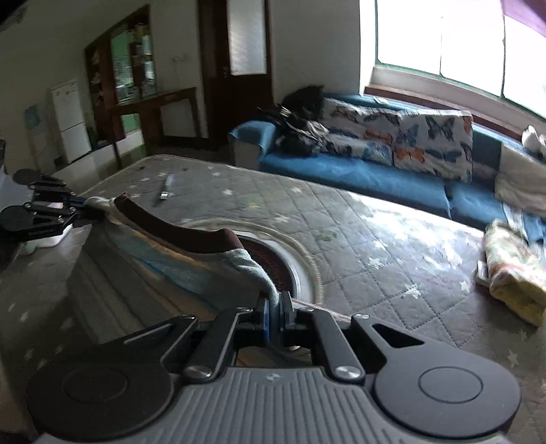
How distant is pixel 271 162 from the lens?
1.414 meters

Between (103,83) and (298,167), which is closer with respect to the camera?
(298,167)

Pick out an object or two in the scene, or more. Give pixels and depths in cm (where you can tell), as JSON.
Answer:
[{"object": "striped shirt", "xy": [143, 260]}, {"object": "quilted table", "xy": [358, 239], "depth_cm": 39.6}]

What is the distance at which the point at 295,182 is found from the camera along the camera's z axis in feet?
1.824

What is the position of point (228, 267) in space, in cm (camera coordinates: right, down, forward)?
(-3.1, 2.1, 16.8)

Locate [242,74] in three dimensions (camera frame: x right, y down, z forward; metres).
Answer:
(-0.311, -1.632, 2.167)

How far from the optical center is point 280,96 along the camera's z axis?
1.964 metres

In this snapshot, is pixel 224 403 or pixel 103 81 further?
pixel 103 81

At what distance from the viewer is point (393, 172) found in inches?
53.26

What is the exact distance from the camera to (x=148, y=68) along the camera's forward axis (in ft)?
8.166

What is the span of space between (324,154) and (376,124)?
44.8cm

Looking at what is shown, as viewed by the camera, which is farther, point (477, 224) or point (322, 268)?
point (477, 224)

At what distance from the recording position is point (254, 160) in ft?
4.693

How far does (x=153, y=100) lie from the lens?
1999 millimetres

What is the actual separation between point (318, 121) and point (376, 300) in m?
1.683

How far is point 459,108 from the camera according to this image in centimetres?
150.0

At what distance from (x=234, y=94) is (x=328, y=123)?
1.245 m

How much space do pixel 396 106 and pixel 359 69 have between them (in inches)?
16.17
